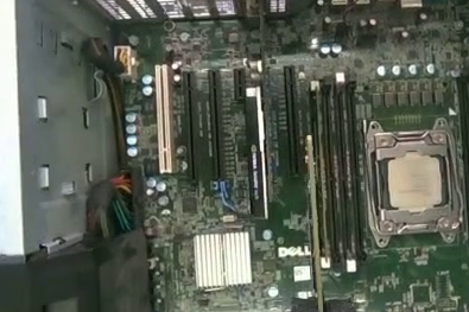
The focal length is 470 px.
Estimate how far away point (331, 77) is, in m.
0.371
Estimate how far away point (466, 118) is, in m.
0.390
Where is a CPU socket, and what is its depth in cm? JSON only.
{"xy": [414, 184], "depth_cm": 38.1}
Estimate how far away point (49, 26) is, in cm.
27.5
